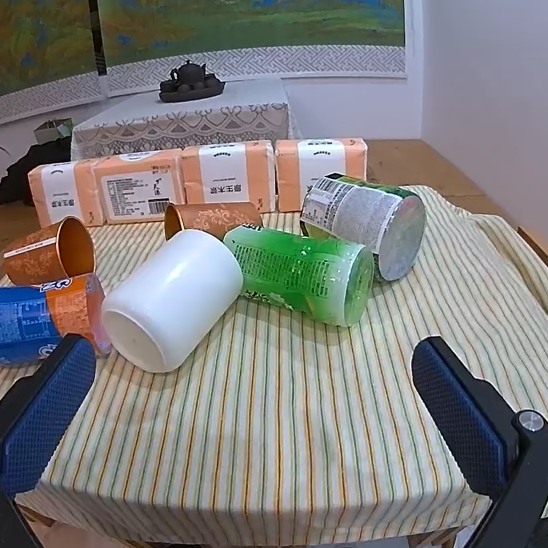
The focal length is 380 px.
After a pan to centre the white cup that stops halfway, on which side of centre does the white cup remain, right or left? Left
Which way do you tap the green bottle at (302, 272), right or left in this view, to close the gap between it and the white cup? Left
